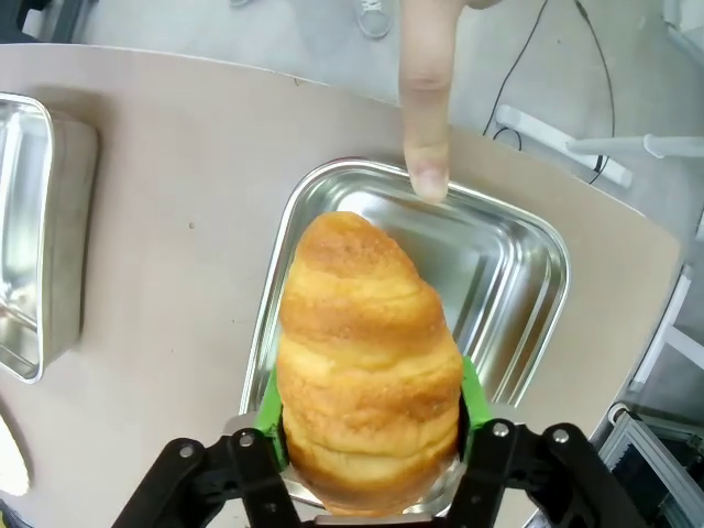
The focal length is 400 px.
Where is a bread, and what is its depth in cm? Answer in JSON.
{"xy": [370, 362], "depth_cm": 10.0}
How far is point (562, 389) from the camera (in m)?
0.23
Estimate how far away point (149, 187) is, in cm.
21.5
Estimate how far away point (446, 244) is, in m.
0.21
